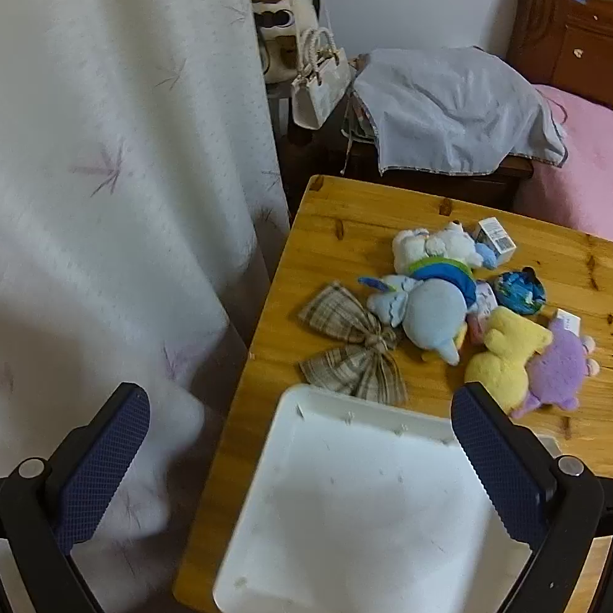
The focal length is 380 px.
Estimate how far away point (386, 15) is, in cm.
93.0
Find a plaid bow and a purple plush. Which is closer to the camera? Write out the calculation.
Plaid bow: pixel (362, 370), depth ≈ 42.9 cm
Purple plush: pixel (558, 373), depth ≈ 37.6 cm
Compare the depths: 37.6 < 42.9
Answer: purple plush
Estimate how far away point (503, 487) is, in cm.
7.6
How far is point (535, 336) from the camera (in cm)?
39.4
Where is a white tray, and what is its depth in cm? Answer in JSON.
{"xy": [368, 540], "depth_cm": 32.5}
